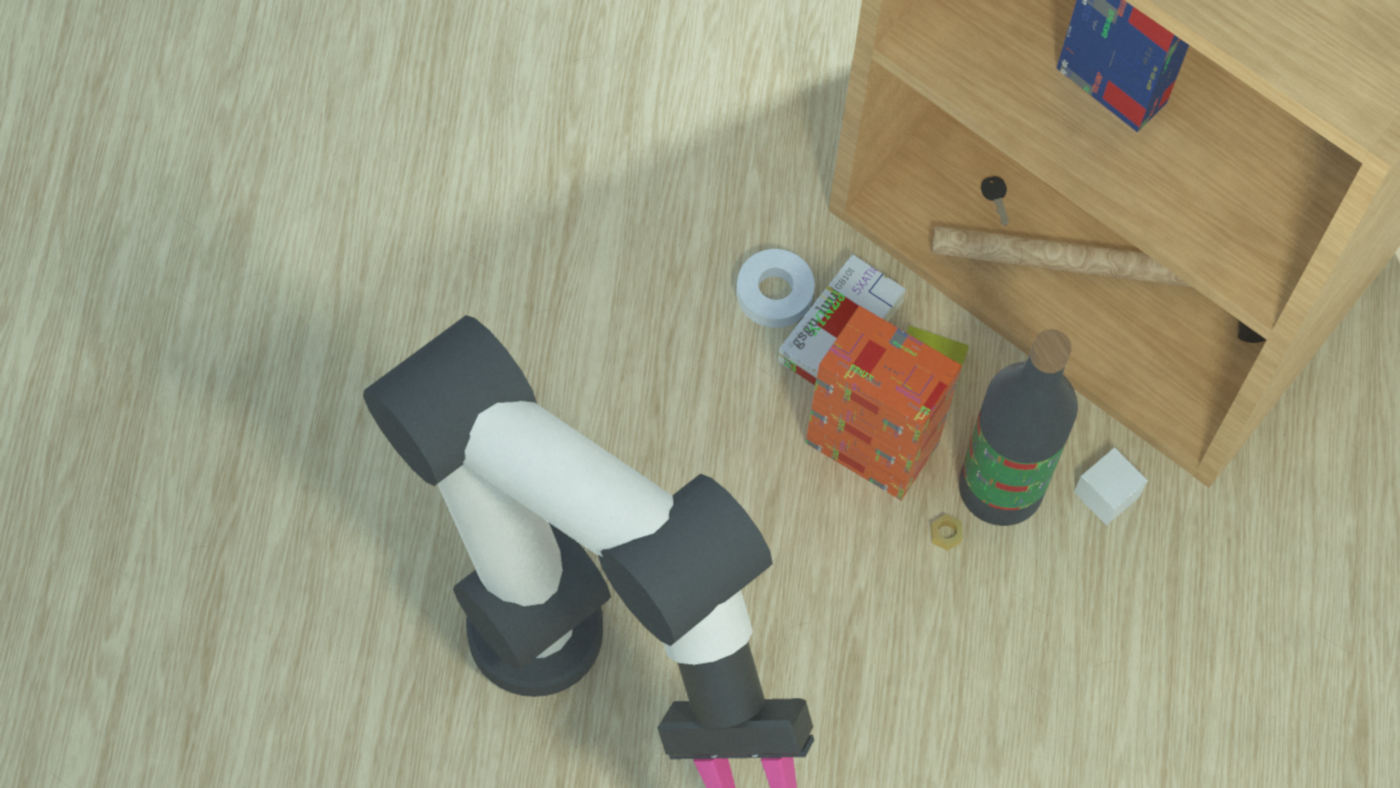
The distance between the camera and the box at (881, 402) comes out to 2.2 metres.
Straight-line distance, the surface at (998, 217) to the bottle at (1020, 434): 0.3 metres.
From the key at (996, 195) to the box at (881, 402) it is 0.3 metres.
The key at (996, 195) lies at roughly 2.5 metres from the camera.
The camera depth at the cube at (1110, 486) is 2.4 metres.
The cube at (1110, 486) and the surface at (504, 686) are 0.5 metres apart.
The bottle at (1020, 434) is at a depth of 2.2 metres.
